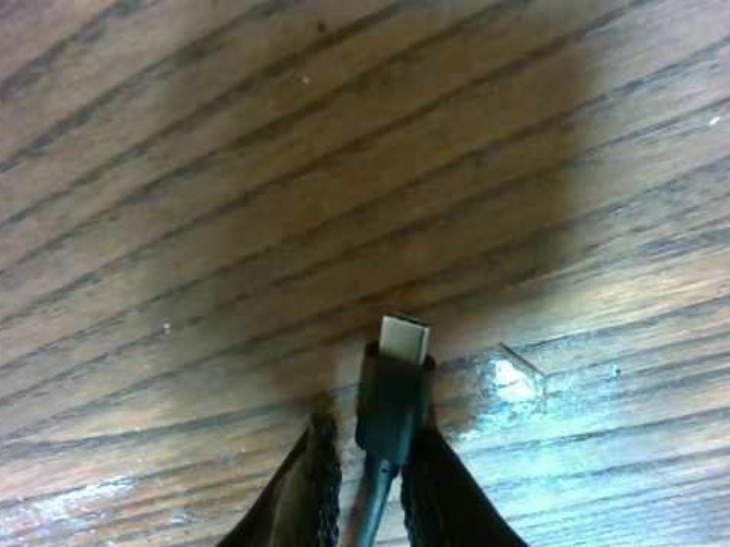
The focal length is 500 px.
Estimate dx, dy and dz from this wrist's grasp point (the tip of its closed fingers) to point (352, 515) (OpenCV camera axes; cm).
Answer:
(-0.7, 1.7, 0.9)

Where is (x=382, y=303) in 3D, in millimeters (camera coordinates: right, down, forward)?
(3, 5, 84)

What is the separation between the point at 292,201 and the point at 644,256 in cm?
5.7

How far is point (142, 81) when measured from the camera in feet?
0.240

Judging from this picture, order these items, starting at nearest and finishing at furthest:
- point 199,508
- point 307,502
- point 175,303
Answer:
point 307,502 → point 175,303 → point 199,508

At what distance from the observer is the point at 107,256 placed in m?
0.086

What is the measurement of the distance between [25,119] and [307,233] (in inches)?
1.83

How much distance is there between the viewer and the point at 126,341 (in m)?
0.092

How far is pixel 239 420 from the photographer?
0.320ft

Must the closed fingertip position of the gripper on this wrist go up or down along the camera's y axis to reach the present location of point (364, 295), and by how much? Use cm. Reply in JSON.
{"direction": "up", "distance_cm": 3.1}

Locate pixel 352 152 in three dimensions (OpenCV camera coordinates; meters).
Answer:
(-0.002, -0.018, 0.074)

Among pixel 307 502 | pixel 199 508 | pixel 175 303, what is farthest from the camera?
pixel 199 508

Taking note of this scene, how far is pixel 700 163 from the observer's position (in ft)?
0.229

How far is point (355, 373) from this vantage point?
91 mm

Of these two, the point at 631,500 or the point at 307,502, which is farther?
the point at 631,500

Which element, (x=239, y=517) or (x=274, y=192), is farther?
(x=239, y=517)

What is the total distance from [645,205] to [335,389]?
6.1 centimetres

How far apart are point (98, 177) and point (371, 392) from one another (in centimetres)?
5.7

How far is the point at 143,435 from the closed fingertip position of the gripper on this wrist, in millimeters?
49

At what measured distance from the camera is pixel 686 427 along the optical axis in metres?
0.089

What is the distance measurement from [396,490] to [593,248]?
62mm

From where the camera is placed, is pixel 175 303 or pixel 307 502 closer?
pixel 307 502

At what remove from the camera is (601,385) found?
87 mm

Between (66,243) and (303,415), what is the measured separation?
52 mm

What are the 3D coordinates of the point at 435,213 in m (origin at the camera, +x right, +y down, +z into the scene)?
(0.011, -0.009, 0.077)

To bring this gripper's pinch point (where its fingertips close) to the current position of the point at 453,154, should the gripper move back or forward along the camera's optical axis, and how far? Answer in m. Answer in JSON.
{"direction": "back", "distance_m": 0.022}

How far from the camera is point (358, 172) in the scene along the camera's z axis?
7.6 cm
